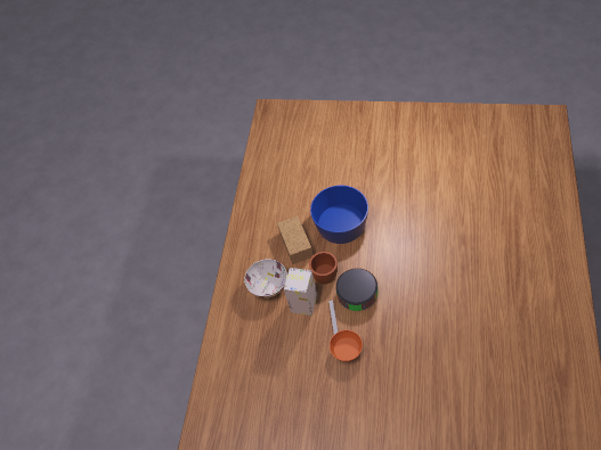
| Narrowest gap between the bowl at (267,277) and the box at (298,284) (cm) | 2 |
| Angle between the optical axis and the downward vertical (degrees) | 35 |
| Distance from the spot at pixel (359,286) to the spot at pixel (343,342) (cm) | 12 |
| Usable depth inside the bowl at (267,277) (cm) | 3 |
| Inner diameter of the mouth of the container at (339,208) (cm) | 12 |
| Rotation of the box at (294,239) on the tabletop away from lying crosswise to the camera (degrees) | 71 |
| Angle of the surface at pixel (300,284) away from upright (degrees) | 89 |
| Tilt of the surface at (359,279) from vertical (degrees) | 90 |
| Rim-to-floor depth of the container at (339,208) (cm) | 6 |
